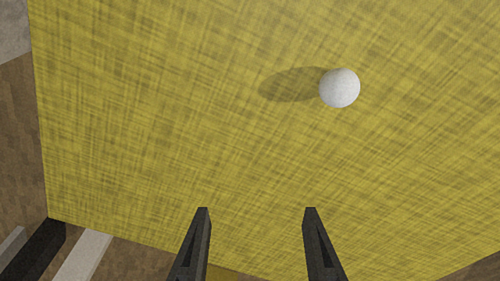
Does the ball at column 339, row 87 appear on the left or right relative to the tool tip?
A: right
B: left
A
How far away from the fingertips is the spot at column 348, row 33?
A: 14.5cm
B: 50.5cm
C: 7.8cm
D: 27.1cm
A
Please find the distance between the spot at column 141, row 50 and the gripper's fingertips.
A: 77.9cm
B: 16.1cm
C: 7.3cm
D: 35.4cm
B
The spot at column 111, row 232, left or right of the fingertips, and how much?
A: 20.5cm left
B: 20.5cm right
A
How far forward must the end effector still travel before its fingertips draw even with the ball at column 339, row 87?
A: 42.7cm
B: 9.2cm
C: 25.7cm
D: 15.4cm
B
